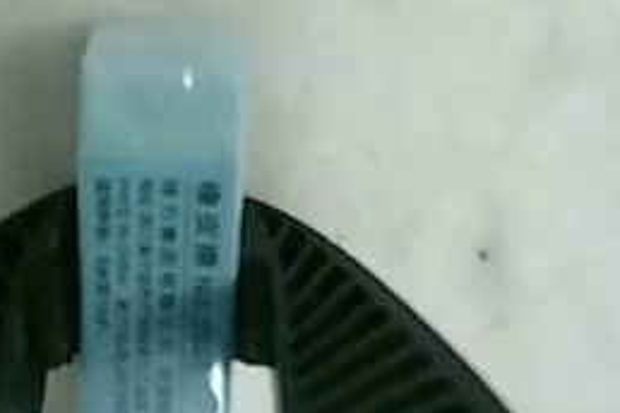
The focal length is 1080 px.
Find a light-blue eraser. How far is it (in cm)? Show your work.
Position in the image: (162, 346)
Edge pixels: (80, 307), (234, 307)
Span in pixels = 234 - 80 = 154 px
Actual span ~ 1.6 cm
Depth = focal length * actual span / span in pixels = 1080 * 1.6 / 154 = 11.2 cm
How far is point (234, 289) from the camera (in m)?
0.114
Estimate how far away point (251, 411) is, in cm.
13.2
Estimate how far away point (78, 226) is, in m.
0.120
